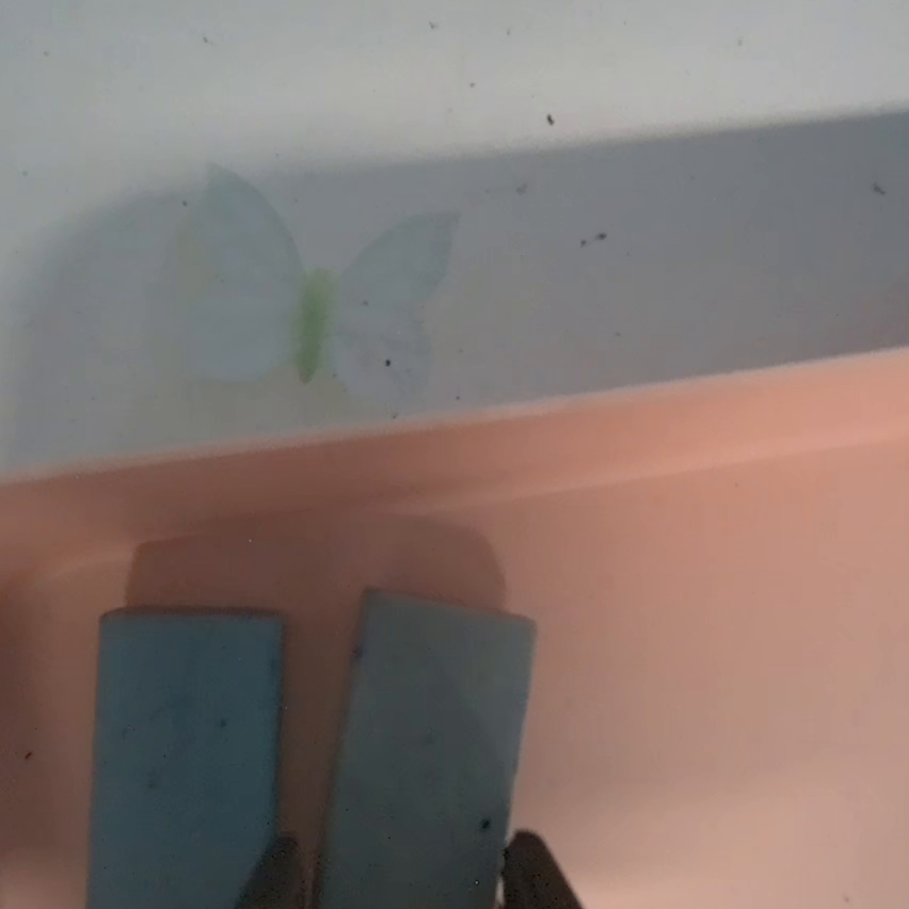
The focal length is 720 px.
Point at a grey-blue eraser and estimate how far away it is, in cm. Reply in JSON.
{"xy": [421, 752], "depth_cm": 9.7}
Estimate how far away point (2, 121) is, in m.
0.11
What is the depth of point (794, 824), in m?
0.11
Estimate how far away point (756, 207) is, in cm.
11.7
